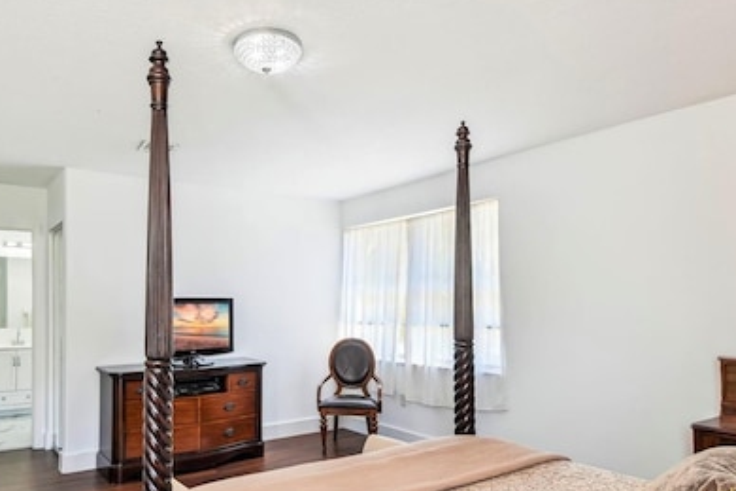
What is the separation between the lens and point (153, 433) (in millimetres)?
1754

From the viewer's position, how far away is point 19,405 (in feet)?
19.1

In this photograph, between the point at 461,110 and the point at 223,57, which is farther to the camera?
the point at 461,110

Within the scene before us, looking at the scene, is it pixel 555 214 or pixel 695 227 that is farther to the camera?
pixel 555 214

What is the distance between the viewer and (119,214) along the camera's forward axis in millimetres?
4318

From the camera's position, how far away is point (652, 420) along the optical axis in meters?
3.55

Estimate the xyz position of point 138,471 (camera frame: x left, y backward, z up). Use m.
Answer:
(1.79, -3.77, -1.76)

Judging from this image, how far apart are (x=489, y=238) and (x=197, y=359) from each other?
8.88 feet

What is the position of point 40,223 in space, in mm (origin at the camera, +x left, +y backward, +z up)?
(3158, -4661, 219)

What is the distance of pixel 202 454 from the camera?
4.13 metres

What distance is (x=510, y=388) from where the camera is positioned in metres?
4.31

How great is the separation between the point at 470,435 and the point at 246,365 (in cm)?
243

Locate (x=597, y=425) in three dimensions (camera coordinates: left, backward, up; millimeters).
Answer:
(-1492, -3805, -1224)

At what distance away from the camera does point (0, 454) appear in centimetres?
422

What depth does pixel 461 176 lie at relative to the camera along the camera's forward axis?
290 cm

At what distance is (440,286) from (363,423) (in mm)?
1805

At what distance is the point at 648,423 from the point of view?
11.7 ft

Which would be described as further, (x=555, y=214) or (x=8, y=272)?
(x=8, y=272)

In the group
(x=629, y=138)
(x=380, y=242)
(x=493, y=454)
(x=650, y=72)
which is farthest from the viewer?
(x=380, y=242)

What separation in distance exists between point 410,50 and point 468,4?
0.38 meters

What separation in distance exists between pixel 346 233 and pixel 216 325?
1873 millimetres

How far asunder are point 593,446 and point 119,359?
3675mm

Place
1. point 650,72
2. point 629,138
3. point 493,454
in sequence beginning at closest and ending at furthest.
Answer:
point 493,454 < point 650,72 < point 629,138
